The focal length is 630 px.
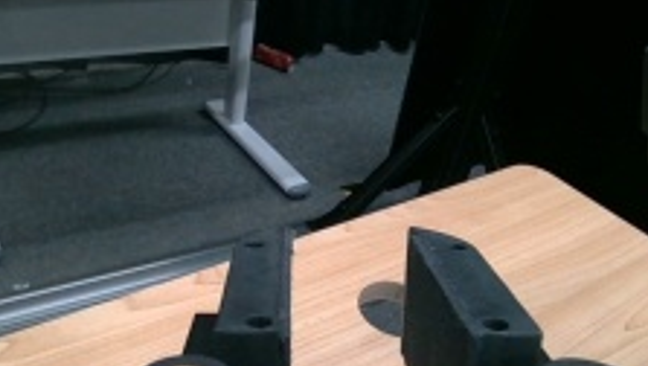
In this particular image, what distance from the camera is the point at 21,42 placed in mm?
1414

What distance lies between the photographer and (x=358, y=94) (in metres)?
2.208

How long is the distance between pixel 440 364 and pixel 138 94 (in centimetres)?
192.9

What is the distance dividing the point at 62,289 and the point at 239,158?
659mm

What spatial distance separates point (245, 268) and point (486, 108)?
140.7 cm

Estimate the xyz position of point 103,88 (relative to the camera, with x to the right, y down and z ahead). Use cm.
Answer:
(-66.6, -28.2, 189.9)

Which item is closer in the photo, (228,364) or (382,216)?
(228,364)

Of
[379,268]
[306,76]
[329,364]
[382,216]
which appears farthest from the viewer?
[306,76]

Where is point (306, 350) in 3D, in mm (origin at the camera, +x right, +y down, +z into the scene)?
(-10, 96, 355)

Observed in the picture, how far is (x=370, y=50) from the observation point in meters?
2.578

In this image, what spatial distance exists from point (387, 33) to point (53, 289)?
181.3cm

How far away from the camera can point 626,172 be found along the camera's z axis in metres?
1.250

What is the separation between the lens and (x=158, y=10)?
1570 mm

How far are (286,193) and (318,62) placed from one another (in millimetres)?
908

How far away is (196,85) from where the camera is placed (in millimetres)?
2022

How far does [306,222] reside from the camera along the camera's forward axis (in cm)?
151.7

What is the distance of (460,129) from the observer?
1441mm

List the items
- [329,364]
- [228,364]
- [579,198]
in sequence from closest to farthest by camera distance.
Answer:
1. [228,364]
2. [329,364]
3. [579,198]

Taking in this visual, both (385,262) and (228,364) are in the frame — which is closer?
(228,364)

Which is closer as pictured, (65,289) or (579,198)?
(579,198)

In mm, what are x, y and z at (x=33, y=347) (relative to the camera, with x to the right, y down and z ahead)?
(-155, 87, 320)

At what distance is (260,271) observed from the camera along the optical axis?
0.090 metres
